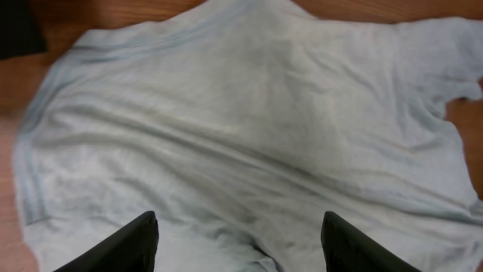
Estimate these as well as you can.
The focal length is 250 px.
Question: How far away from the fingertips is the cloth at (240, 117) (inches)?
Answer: 5.2

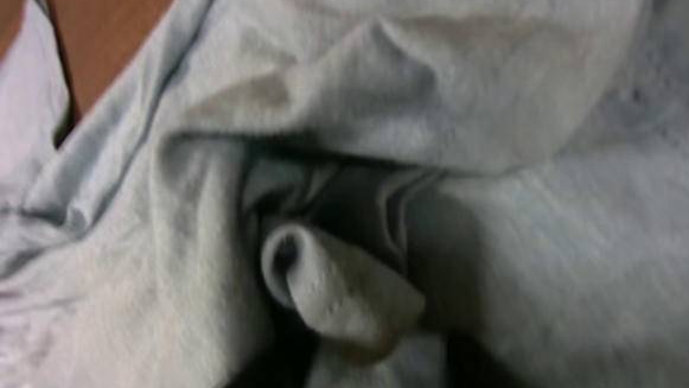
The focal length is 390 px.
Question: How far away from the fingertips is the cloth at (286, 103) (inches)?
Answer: 2.5

